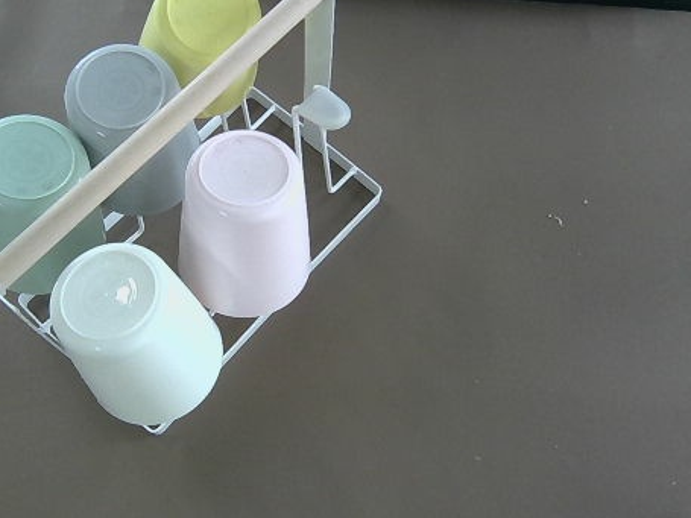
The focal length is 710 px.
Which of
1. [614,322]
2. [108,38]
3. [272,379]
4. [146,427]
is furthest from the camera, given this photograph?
[108,38]

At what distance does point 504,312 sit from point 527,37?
23.0cm

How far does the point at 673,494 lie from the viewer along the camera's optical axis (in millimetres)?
458

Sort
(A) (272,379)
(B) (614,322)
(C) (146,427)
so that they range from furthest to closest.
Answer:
(B) (614,322) > (A) (272,379) > (C) (146,427)

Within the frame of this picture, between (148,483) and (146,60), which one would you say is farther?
(148,483)

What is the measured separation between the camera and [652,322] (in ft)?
1.632

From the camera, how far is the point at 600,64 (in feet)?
1.865

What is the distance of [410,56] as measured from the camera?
559mm

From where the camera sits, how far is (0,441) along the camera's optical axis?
0.434 meters

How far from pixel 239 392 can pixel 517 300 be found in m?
0.199

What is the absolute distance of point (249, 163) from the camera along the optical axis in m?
0.338

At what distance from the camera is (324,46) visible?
1.316 ft

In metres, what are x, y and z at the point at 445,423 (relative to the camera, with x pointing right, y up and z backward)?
(0.064, -0.106, -0.462)

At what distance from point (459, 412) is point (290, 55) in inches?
11.67

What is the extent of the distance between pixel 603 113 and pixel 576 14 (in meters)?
0.092

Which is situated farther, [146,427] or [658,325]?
[658,325]

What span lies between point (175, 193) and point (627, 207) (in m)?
0.325

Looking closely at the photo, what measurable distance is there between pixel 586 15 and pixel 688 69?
8.8 cm

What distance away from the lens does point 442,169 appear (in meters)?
0.526

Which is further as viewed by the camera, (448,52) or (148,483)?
(448,52)

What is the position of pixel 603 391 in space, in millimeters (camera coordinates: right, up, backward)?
(169, -87, -478)

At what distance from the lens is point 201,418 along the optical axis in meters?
0.449

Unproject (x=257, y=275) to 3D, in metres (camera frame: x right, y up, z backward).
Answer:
(-0.045, -0.009, -0.357)
